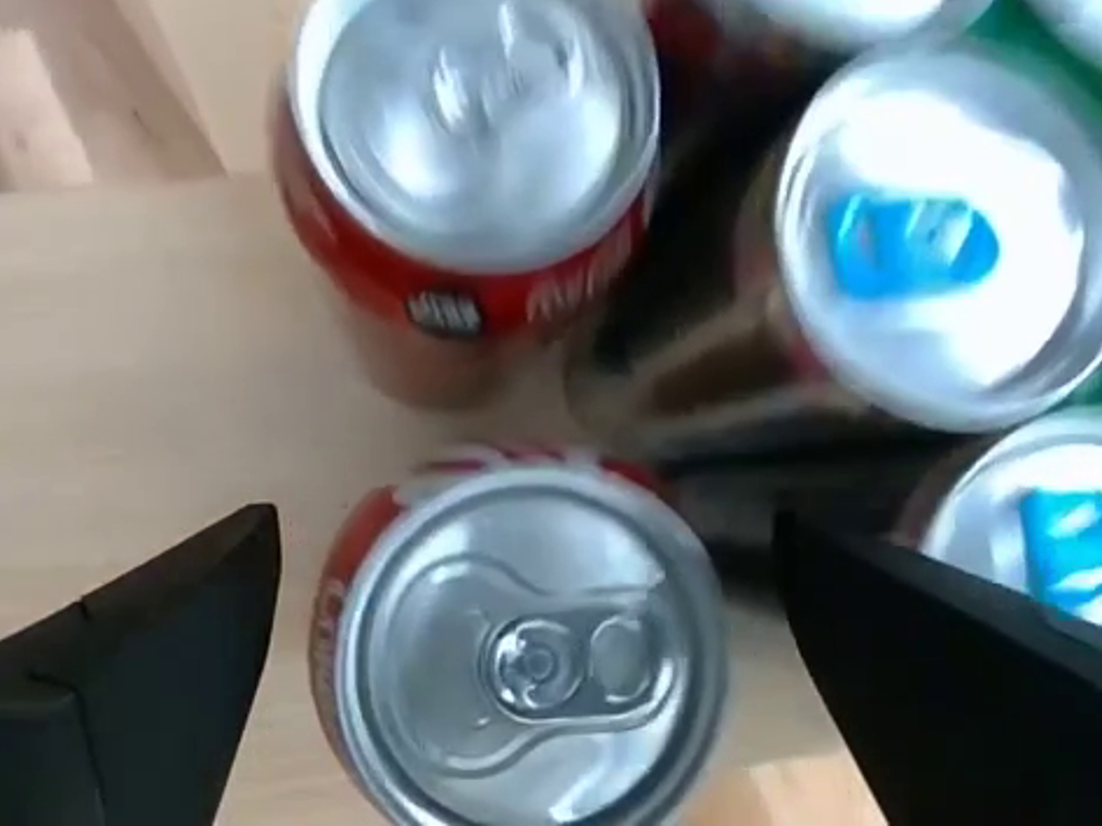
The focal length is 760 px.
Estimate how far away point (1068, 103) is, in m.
0.108
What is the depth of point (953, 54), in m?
0.106
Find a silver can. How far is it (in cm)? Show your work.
Pixel: (893, 297)
Edge pixels: (836, 75), (866, 431)
Apparent span = √((866 - 836)² + (431 - 75)²) = 357 px
Real span ≈ 5.0 cm
Depth = focal length · real span / apparent span = 760 · 5.0 / 357 = 10.6 cm
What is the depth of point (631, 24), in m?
0.115
